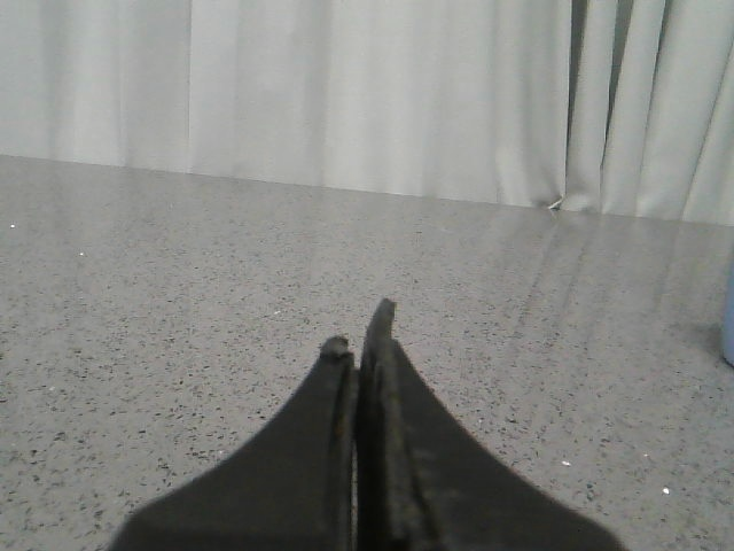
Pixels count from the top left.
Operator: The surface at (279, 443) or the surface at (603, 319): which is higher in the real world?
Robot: The surface at (279, 443)
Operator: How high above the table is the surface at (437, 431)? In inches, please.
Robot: 4.7 in
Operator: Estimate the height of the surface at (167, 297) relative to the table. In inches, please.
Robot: 0.0 in
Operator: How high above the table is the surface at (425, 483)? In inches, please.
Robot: 4.8 in
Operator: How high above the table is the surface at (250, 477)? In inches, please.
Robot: 4.8 in
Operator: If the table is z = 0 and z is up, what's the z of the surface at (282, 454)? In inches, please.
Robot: 4.8 in
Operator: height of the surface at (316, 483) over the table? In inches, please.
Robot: 4.8 in
